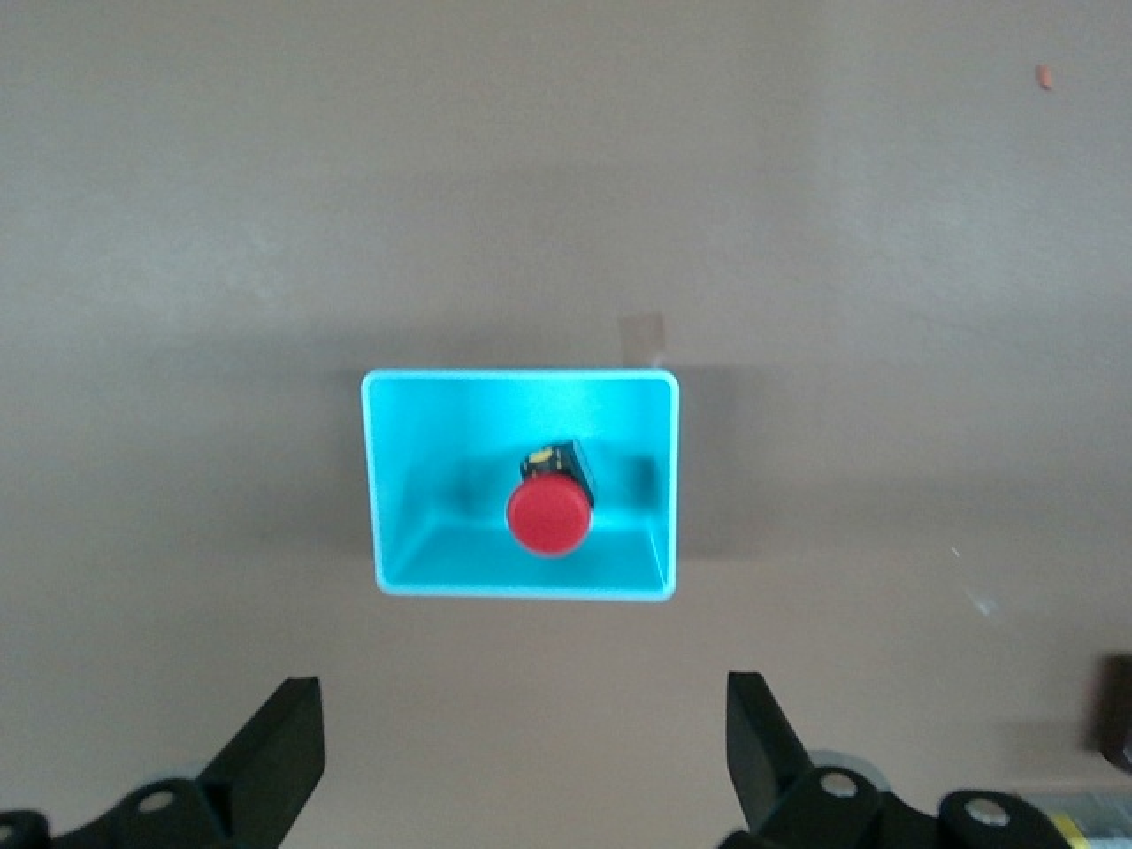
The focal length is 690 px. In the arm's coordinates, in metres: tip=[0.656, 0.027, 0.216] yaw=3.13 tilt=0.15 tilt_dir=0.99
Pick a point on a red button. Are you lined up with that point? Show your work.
Red button: at (549, 508)
Where the gripper would land: (575, 501)
Gap right in the image ≈ -0.012 m
Gap up in the image ≈ -0.004 m
Image right, in the arm's axes = (cos(yaw), sin(yaw)) = (cos(3.13), sin(3.13)) = (-1.000, 0.012)
Image up, in the arm's axes = (-sin(yaw), cos(yaw)) = (-0.012, -1.000)
Move = gap right × image right + gap up × image up = -0.012 × (-1.000, 0.012) + (-0.004) × (-0.012, -1.000) = (0.012, 0.004) m
Target = tip + move = (0.656, 0.027) + (0.012, 0.004) = (0.668, 0.031) m
Distance to move = √(0.012² + 0.004²) = 0.013 m
Lined up (within 0.02 m)? 0.013 < 0.02, so yes
